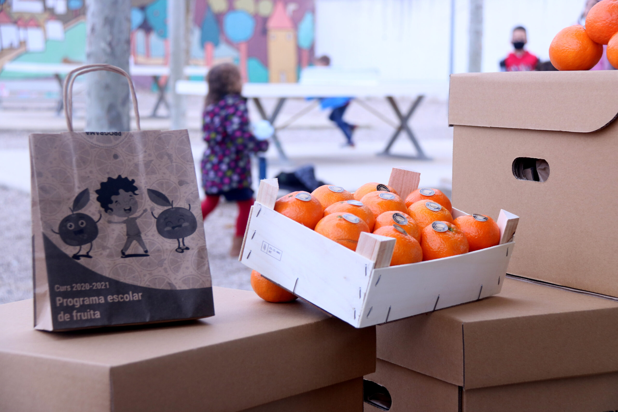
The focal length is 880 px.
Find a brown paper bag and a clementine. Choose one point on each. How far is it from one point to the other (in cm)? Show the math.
Brown paper bag: pixel (117, 225), depth ~ 115.4 cm
Clementine: pixel (342, 228), depth ~ 116.7 cm
Difference across the image ~ 29.5 cm
Depth difference = 116.7 - 115.4 = 1.3 cm
Distance = sqrt(difference across the image**2 + depth difference**2) = sqrt(29.5**2 + 1.3**2) = 29.5 cm
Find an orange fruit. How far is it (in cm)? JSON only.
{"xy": [574, 49], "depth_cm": 139.0}
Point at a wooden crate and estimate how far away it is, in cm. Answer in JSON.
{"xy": [369, 264], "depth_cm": 109.1}
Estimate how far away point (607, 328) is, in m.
1.24
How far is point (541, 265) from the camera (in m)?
1.36
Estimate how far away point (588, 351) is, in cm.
123.3
